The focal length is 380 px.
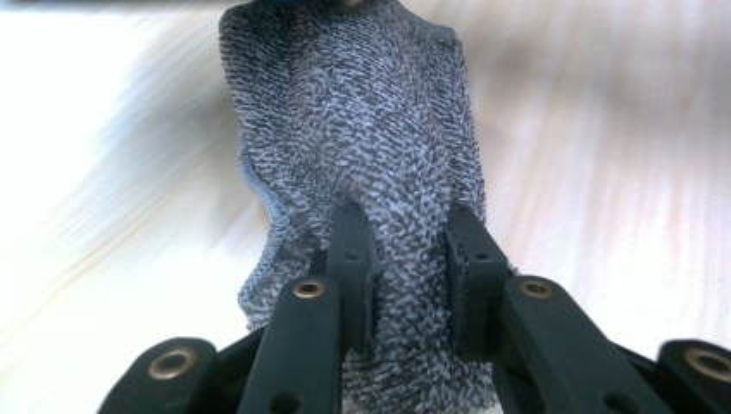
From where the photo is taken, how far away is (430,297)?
8.1 cm

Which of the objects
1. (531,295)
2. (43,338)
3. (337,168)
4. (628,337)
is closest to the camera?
(531,295)

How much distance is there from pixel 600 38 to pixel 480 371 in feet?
0.726

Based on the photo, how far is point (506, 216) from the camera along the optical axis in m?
0.152

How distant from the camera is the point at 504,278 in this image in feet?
0.239

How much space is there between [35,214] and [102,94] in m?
0.058

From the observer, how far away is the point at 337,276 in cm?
7.2

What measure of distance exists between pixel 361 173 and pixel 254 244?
0.066 metres

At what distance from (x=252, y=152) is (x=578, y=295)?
0.127 metres

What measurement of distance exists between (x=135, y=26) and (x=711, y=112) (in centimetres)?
29.8

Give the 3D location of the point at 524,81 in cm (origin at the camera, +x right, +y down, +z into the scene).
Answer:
(8.2, -6.4, 19.1)

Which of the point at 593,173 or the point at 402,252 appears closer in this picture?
the point at 402,252

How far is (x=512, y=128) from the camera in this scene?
0.175 meters

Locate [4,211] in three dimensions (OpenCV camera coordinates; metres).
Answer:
(-0.127, 0.001, 0.131)

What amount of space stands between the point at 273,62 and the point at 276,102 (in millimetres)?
13

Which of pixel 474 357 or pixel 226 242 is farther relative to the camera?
pixel 226 242

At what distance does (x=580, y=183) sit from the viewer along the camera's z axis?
16.5 centimetres

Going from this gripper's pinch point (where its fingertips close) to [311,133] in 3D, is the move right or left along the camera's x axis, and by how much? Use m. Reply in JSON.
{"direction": "left", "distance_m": 0.024}

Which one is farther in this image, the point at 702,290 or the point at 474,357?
the point at 702,290

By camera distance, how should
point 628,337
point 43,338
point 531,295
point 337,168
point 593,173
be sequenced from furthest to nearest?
point 593,173 > point 628,337 > point 43,338 > point 337,168 > point 531,295

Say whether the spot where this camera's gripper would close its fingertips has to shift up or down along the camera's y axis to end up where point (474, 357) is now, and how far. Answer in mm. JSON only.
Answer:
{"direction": "down", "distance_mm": 23}

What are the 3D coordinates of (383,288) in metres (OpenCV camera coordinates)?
(0.004, 0.018, 0.081)

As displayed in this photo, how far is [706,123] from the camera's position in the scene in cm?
19.3

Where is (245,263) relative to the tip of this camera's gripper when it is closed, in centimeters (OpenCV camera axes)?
(-5.2, 1.2, 1.8)

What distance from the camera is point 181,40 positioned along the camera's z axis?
0.586 feet

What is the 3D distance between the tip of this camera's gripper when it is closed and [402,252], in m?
0.031

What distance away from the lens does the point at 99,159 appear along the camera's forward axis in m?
0.144
